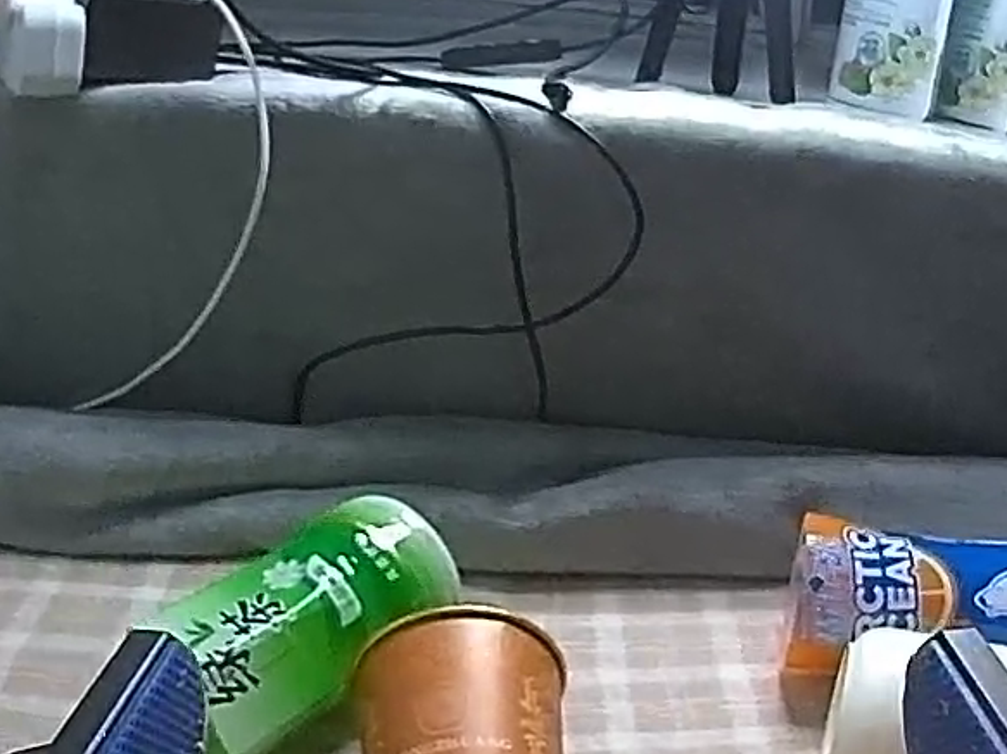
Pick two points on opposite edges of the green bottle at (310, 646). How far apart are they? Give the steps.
True size ≈ 5.5 cm
Endpoints: (257, 559), (341, 696)
Size in pixels = √((341 - 257)² + (696 - 559)²) = 161 px
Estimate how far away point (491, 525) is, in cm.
45.5
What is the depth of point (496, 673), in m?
0.31
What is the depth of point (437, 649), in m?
0.31
